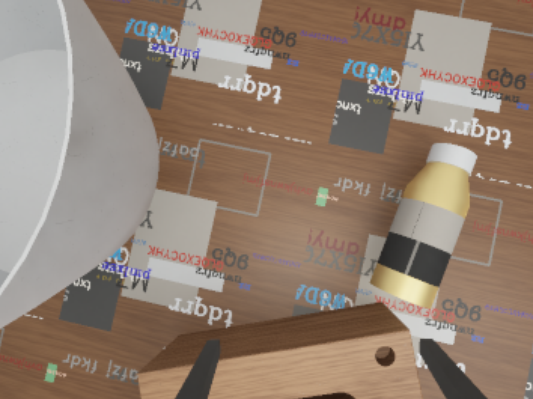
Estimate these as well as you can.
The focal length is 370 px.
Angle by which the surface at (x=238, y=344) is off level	90°
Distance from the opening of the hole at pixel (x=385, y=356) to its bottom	1.3 centimeters
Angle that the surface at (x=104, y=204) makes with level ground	80°
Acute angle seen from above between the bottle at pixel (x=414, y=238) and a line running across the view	68°
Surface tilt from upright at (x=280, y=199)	90°
